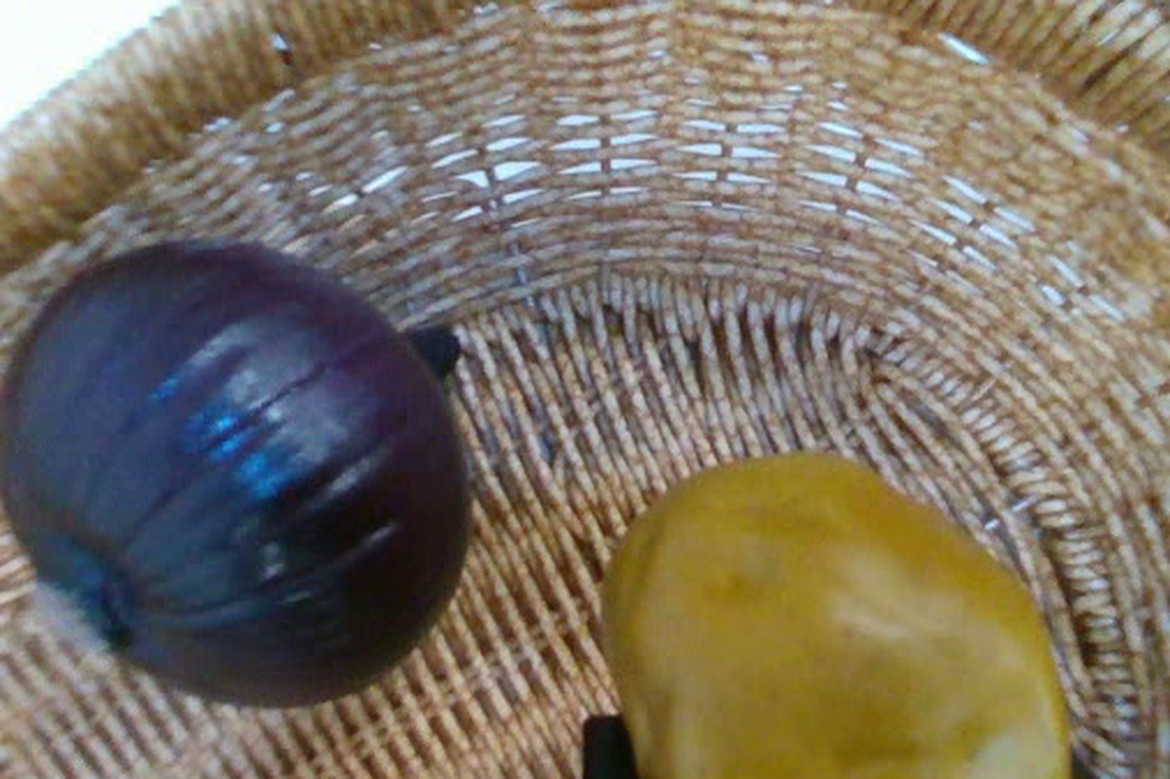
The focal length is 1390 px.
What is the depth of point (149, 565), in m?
0.199
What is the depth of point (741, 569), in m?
0.154
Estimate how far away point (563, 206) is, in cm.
25.2
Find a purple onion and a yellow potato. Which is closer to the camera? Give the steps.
Purple onion: at (234, 507), depth ≈ 19.2 cm
Yellow potato: at (833, 720), depth ≈ 14.7 cm
Depths: 14.7 < 19.2
Answer: yellow potato
